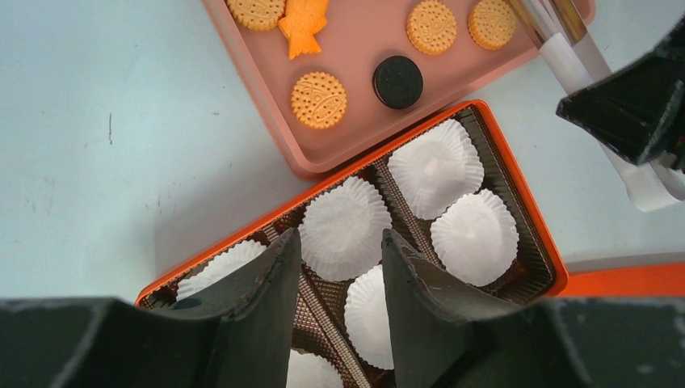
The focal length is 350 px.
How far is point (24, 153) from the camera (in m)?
0.268
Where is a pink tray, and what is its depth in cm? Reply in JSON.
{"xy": [363, 36], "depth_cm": 31.2}
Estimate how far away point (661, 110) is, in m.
0.199
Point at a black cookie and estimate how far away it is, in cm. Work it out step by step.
Location: (398, 78)
Opposite edges: (397, 56), (397, 108)
Size in pixels = 108 − 56 = 52 px
Real size ≈ 4.7 cm
Depth = focal length × real size / size in pixels = 350 × 4.7 / 52 = 31.6 cm
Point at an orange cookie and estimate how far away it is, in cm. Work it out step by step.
Location: (320, 97)
Opposite edges: (318, 72), (318, 128)
Size in pixels = 128 − 72 = 56 px
Real size ≈ 4.7 cm
Depth = focal length × real size / size in pixels = 350 × 4.7 / 56 = 29.4 cm
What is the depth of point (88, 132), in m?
0.278
